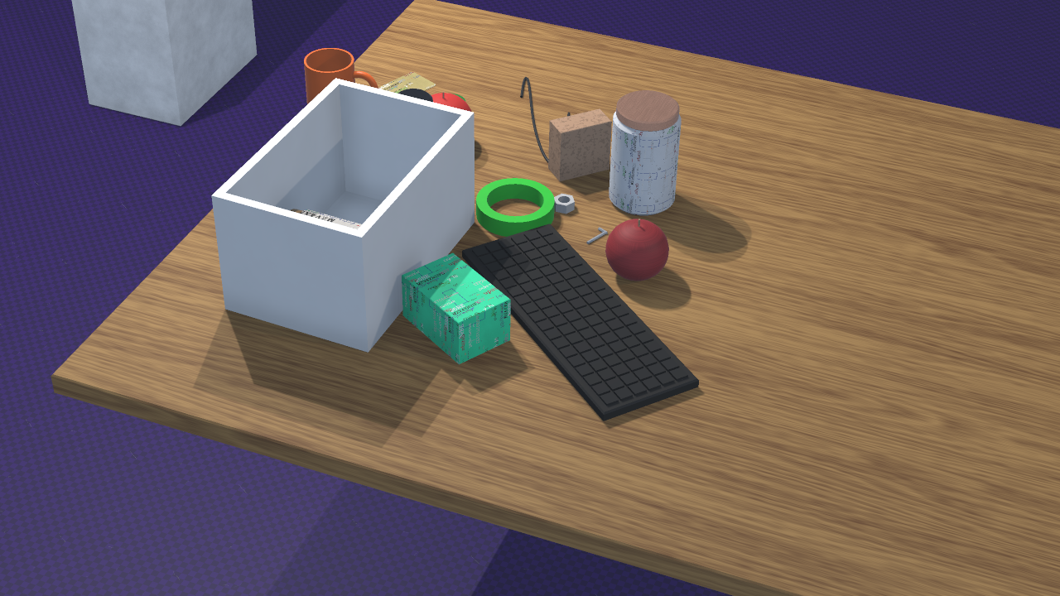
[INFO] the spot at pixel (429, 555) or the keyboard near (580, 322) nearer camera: the keyboard near (580, 322)
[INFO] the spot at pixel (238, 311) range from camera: 7ft
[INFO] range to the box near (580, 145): 8ft
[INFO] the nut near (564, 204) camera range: 7ft
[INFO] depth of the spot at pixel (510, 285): 7ft
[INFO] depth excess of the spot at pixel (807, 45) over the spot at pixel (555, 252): 6ft
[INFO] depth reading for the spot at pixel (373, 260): 6ft
